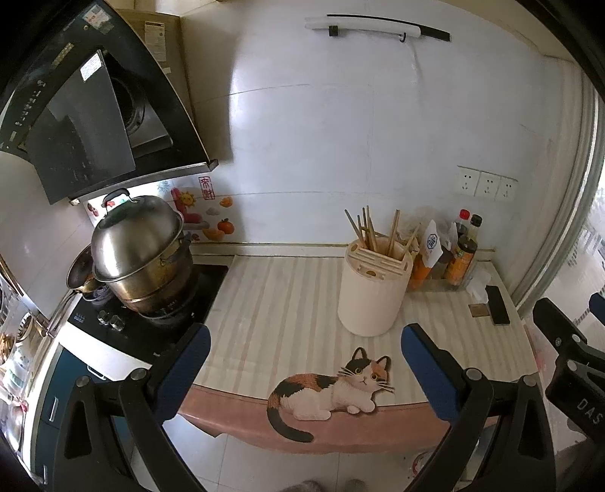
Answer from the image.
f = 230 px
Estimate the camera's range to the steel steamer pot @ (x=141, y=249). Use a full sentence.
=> The distance from the camera to the steel steamer pot @ (x=141, y=249) is 454 mm.
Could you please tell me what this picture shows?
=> It shows a kitchen counter seen from above, with a stove on the left, a container of utensils and some bottles on the right, and robot grippers in the foreground.
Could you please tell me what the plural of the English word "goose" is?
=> Geese
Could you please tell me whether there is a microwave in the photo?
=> No, there is no microwave in view.
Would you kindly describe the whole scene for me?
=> This is a small kitchen with pale walls, a dark hood above a black cooktop, and a large metal pot with a domed lid on the stove. A striped covering with a picture of a calico cat lies over the counter, where a cream container holds wooden utensils beside some bottles. Black gripper parts with dark blue pads reach in from the bottom and right edges.
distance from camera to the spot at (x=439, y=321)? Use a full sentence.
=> The distance from the camera to the spot at (x=439, y=321) comes out to 562 mm.
